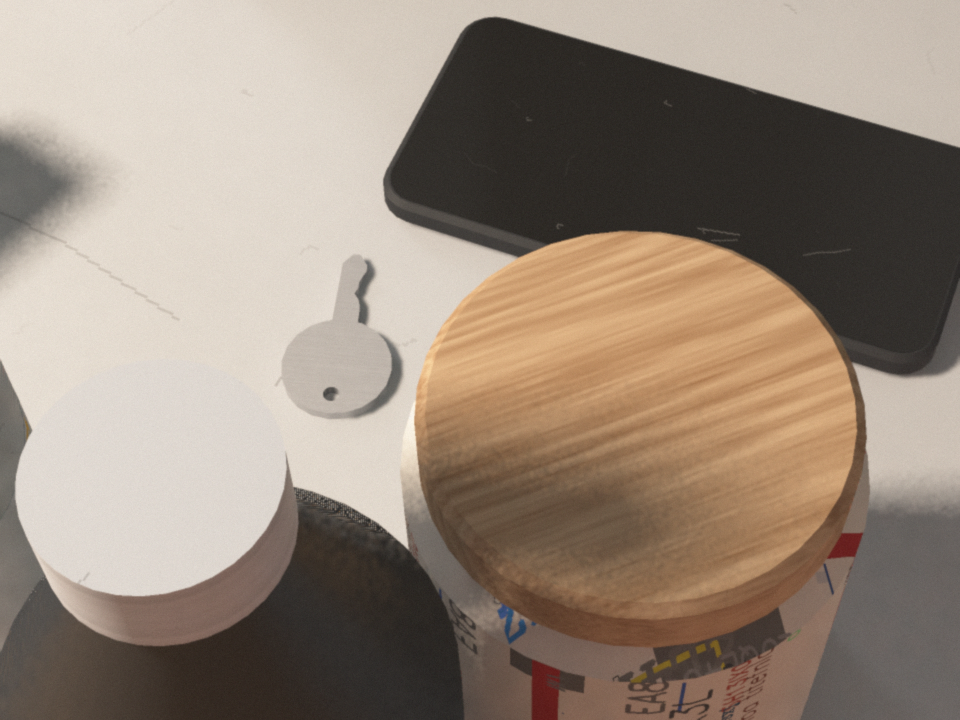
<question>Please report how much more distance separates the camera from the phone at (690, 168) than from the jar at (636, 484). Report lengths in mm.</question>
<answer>164 millimeters</answer>
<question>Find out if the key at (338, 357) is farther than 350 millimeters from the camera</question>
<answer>Yep</answer>
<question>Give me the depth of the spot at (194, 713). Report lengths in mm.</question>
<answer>220 millimeters</answer>
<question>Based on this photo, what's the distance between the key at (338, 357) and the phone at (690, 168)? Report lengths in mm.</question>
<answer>103 millimeters</answer>
